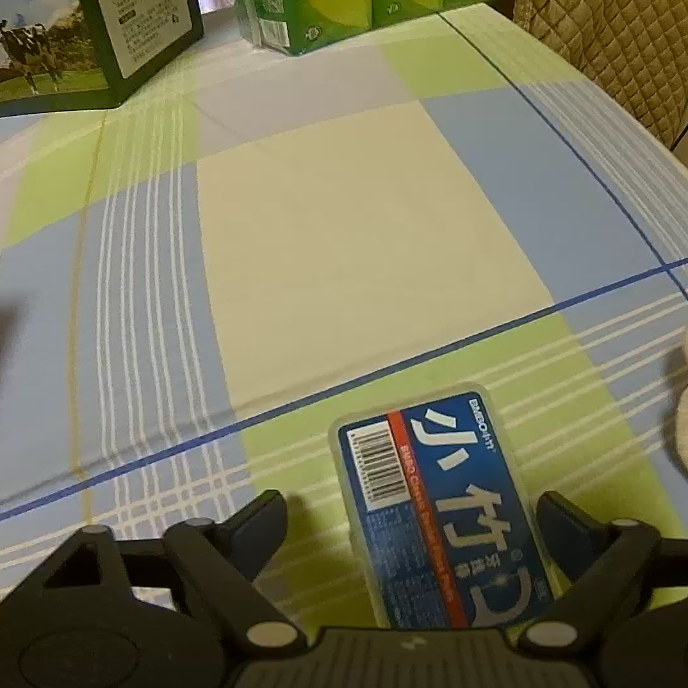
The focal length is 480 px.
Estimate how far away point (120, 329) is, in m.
0.19
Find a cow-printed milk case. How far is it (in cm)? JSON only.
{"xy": [89, 50], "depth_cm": 22.1}
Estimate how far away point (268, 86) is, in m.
0.28
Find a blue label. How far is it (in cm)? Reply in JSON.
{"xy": [448, 535], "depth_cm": 13.4}
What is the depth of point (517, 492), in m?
0.14
